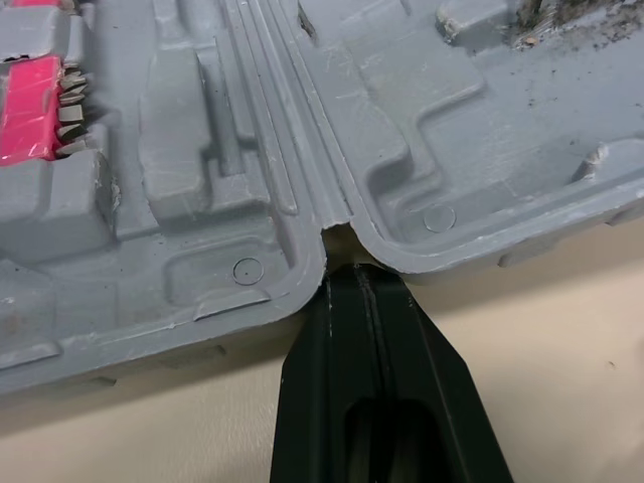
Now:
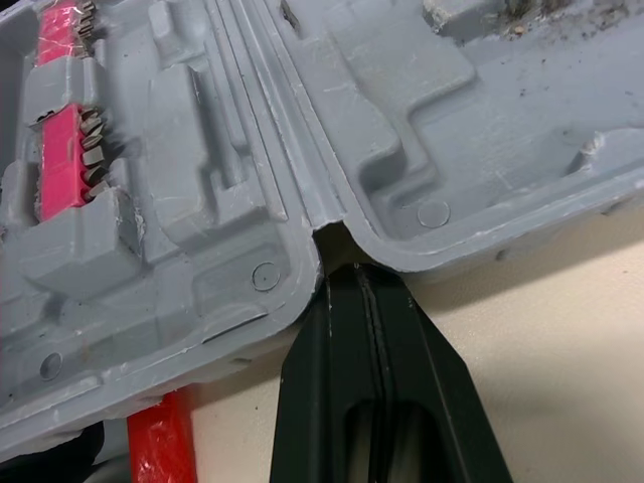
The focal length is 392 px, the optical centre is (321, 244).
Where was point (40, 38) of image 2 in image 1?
out of view
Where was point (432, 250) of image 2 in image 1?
moved
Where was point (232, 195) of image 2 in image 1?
moved
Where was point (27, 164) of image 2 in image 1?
out of view
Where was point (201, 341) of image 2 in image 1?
moved
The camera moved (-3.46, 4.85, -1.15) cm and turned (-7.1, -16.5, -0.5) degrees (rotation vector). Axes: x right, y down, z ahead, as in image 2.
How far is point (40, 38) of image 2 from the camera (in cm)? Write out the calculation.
Match in image 1: out of view, so can't triangulate
Depth by eye ≈ 17.6 cm
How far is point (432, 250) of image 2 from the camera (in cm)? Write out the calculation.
Match in image 1: it moved, so can't triangulate
Depth by eye ≈ 8.1 cm
